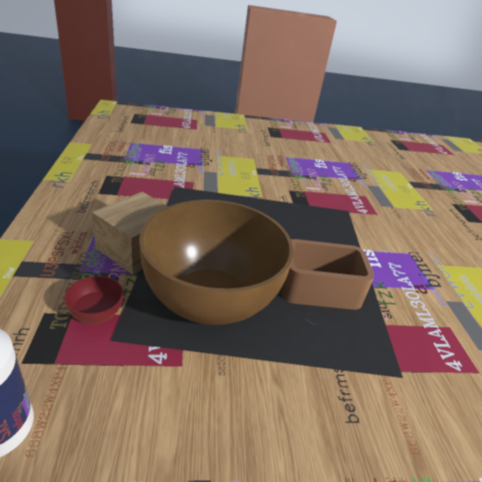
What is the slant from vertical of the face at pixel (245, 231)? 12 degrees
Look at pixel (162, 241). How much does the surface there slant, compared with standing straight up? 16 degrees
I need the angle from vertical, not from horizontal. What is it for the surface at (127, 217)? 90 degrees
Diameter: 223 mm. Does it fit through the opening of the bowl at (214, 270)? No
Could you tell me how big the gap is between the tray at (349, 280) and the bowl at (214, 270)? 8 mm
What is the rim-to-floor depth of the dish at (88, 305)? 18 mm
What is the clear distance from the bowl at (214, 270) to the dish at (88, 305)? 31 mm
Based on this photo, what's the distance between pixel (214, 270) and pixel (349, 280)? 167 mm
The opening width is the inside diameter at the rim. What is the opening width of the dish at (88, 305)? 56 mm
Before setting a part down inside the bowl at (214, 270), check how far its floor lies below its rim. 81 mm
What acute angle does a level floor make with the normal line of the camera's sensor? 35 degrees
